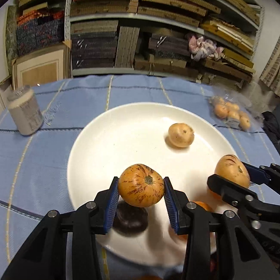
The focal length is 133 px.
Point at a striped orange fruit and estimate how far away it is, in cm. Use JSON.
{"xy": [141, 188], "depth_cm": 9.8}
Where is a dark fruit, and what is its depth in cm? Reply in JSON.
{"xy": [130, 218], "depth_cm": 11.5}
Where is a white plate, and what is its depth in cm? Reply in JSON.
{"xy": [89, 150], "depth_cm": 17.3}
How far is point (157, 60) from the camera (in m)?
0.97
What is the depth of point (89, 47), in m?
0.80
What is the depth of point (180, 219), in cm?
6.9
